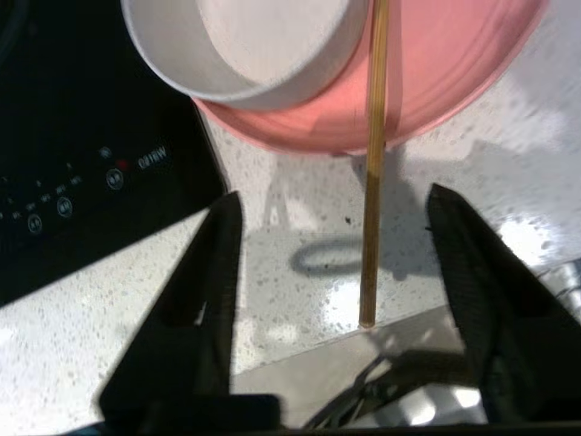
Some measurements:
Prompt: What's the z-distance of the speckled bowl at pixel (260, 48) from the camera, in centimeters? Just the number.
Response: 23

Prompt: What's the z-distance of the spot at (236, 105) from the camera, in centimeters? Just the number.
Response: 19

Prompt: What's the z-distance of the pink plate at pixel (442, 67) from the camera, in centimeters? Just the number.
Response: 19

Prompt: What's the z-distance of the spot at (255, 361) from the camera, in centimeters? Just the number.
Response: 23

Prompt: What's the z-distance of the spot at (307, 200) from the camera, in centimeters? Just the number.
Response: 22

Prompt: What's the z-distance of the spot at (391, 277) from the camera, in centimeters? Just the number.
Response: 20

